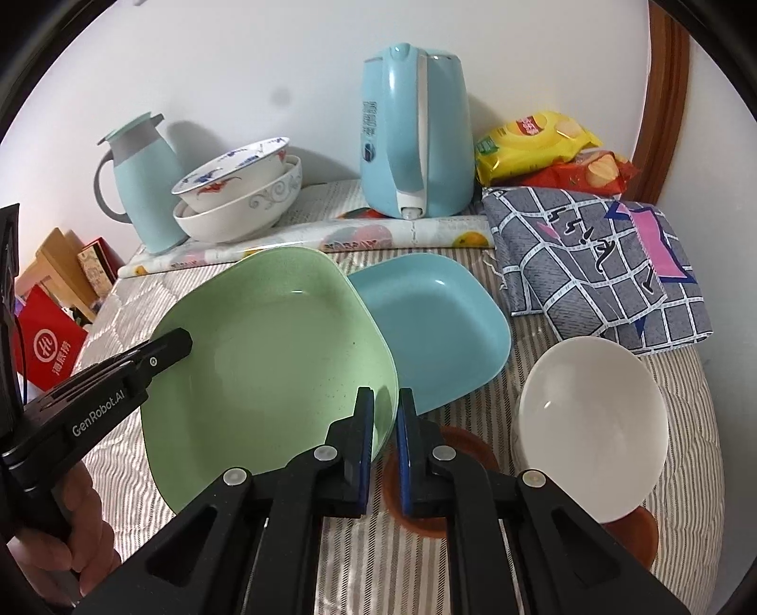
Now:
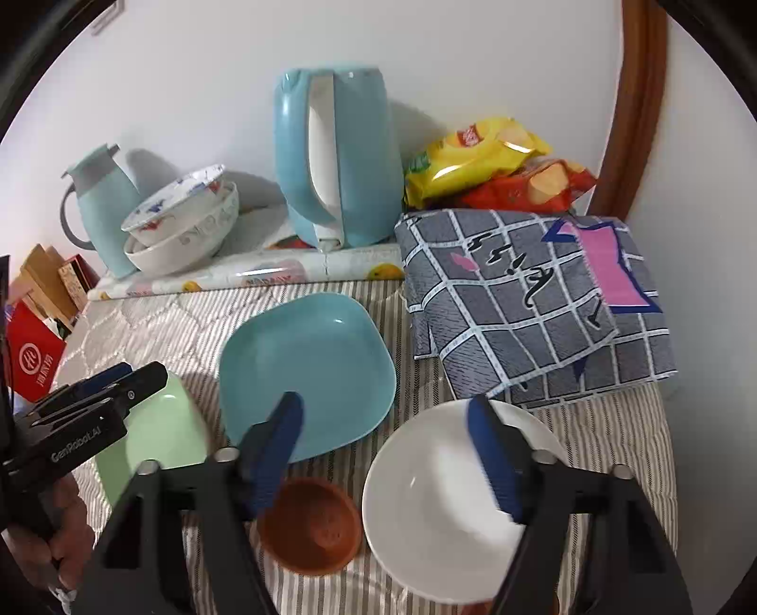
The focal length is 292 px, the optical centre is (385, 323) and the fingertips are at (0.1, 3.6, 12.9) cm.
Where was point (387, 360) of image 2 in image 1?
[498, 315]
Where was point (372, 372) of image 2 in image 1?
[480, 328]
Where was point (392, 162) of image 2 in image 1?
[468, 142]
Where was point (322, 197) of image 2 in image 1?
[421, 164]
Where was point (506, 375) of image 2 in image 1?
[606, 318]
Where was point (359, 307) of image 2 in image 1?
[460, 268]
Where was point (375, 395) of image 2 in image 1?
[485, 349]
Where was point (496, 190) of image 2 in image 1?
[557, 174]
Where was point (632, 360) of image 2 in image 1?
[679, 321]
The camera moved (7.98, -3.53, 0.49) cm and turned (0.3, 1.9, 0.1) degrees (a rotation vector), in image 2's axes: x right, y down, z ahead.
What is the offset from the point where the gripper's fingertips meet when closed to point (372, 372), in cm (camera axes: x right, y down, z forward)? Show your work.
Same point in image 1: (480, 328)
Lens distortion: small
Without the rotation = (480, 328) rotated by (-0.3, -1.9, -0.1) degrees = (469, 329)
Shift in x = 469 - 372 = 97 px
Pixels from centre = 469 - 385 = 84 px
Depth = (focal length × move right - pixels from centre × move ahead) / shift = (292 × 7.98 - 84 × 0.49) / 97 = (2330.16 - 41.16) / 97 = 2289 / 97 = 23.6 cm
Right of the camera = (x - centre x) × depth / focal length = (372 - 385) × 23.6 / 292 = -1.1 cm
Down from the camera = (y - centre y) × depth / focal length = (372 - 323) × 23.6 / 292 = 4.0 cm
From the fingertips = (right, down, depth) - fingertips = (-1.1, 4.0, 23.6) - (0.1, 3.6, 12.9) = (-1.2, 0.4, 10.7) cm
Is that point where the fingertips would close? no
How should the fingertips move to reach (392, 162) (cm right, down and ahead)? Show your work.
Same point in image 1: (468, 142)
Lens distortion: too large to triangulate
Estimated depth ≈ 28.2 cm
Right of the camera ≈ 0.7 cm
Down from the camera ≈ -17.4 cm
From the fingertips = (right, down, depth) - fingertips = (0.7, -17.4, 28.2) - (0.1, 3.6, 12.9) = (0.6, -21.0, 15.3) cm
Is that point where the fingertips would close? no
